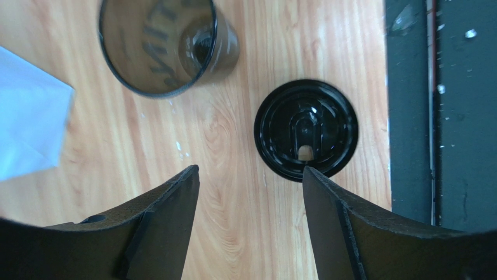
Which way, and how far, should the hand shift sideways to be centered on the black lid at (305, 128)? Use a full sentence.

The side-to-side move that centers the gripper on the black lid at (305, 128) is 0.049 m right.

Is the black lid at (305, 128) still farther away than 0.04 m along the line the tool tip is pointing? (Y/N)

Y.

